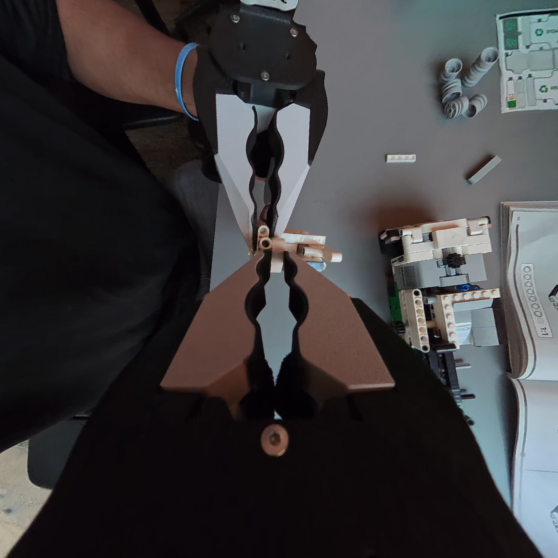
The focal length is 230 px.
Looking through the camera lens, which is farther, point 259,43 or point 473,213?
point 473,213

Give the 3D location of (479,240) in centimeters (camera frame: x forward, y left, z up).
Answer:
(20.4, -17.4, 3.4)

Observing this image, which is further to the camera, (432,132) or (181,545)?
(432,132)

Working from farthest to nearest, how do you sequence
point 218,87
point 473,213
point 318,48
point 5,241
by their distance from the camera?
point 318,48 > point 473,213 > point 5,241 > point 218,87

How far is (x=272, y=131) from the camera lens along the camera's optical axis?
0.161 metres

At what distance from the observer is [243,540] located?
1.48 inches

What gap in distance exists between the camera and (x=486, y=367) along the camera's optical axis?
0.257 meters

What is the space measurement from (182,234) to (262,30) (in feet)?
0.954

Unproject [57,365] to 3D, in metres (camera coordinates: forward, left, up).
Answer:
(0.250, 0.237, -0.093)

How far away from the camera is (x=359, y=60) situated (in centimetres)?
28.5

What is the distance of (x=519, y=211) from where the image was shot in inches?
9.94

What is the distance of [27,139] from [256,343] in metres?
0.295

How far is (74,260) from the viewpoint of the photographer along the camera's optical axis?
0.244 m

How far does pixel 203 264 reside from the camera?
0.441 m

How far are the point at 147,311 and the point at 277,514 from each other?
0.352 metres

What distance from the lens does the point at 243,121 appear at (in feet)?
0.504

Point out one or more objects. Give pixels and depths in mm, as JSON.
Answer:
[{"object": "booklet", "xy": [531, 332], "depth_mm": 235}, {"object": "table", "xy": [362, 121], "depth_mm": 282}, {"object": "sticker sheet", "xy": [528, 60], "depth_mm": 268}, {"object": "grey bar", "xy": [483, 170], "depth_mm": 260}, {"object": "connector", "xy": [276, 256], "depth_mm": 154}, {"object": "tan sub-assembly", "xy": [305, 247], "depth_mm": 176}]

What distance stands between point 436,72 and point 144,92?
349 mm
